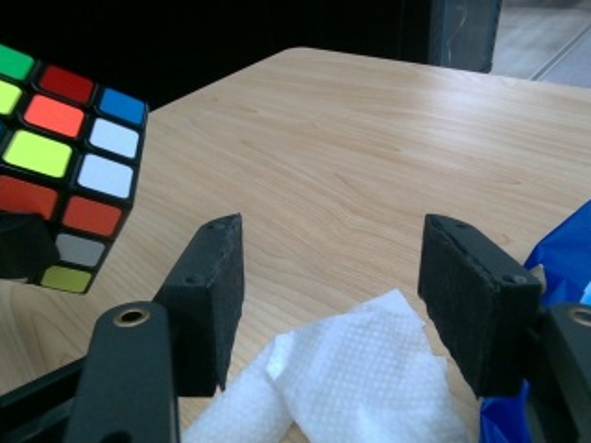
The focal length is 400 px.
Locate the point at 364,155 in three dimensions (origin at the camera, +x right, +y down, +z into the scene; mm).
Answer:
(60, -56, 345)

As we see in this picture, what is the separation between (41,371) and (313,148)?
260mm

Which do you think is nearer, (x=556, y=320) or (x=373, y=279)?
(x=556, y=320)

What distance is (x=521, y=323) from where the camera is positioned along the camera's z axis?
0.070m

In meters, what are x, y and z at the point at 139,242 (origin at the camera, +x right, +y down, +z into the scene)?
(-0.115, 0.016, 0.298)

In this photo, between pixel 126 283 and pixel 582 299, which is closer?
pixel 582 299

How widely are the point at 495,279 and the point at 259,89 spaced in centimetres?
46.4

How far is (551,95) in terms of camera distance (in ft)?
1.252

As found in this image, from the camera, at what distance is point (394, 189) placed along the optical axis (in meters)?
0.303

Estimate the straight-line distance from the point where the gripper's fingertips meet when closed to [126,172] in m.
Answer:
0.071

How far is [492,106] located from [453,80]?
7.3 cm

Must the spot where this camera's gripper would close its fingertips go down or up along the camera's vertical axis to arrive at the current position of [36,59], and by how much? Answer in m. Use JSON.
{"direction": "up", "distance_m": 0.061}

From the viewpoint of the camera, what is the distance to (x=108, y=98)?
0.145 meters

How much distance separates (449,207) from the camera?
0.278 m

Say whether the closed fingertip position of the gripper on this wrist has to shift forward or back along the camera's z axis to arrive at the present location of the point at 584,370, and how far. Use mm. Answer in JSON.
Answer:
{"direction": "back", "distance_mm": 59}

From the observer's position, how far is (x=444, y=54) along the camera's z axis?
1.511m

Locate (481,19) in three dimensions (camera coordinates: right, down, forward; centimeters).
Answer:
(75.9, -82.6, 161.9)

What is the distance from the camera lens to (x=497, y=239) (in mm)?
249

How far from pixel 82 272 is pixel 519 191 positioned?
0.901 feet

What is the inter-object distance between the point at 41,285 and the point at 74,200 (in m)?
0.047

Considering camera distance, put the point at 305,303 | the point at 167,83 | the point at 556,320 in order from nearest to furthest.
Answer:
the point at 556,320
the point at 305,303
the point at 167,83

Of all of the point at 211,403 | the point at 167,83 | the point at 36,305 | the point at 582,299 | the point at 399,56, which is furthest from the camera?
the point at 399,56

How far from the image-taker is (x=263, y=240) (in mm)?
280

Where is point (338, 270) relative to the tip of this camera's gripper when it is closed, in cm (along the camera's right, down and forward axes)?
(1.7, 2.4, 13.6)

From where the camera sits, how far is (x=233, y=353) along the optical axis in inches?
8.41

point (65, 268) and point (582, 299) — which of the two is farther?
point (582, 299)

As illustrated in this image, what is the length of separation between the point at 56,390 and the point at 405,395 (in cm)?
14.9
